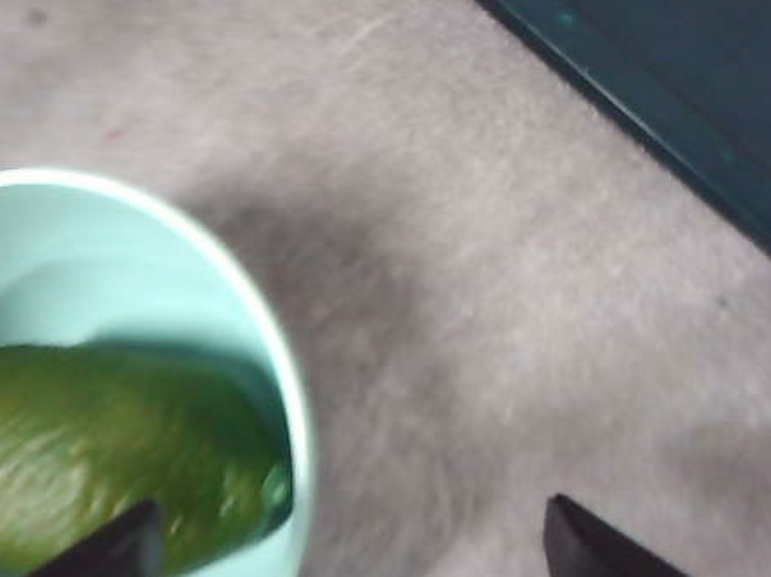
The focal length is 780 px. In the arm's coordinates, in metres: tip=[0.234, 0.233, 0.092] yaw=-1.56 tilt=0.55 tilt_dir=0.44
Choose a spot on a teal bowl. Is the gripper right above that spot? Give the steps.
Teal bowl: pixel (38, 256)
Going straight down, the gripper lands at: (421, 494)
Error right in the picture ≈ -0.084 m
Error up in the picture ≈ 0.055 m
Picture right, in the arm's axes = (cos(yaw), sin(yaw)) = (cos(-1.56), sin(-1.56)) = (0.011, -1.000)
Picture up, in the arm's axes = (-sin(yaw), cos(yaw)) = (1.000, 0.011)
Move = error right × picture right + error up × picture up = -0.084 × (0.011, -1.000) + 0.055 × (1.000, 0.011) = (0.054, 0.085) m
New position = tip + move = (0.234, 0.233) + (0.054, 0.085) = (0.288, 0.318) m
Length of the move = √(0.054² + 0.085²) = 0.101 m
Lined up (within 0.02 m)? 0.101 ≥ 0.02, so no
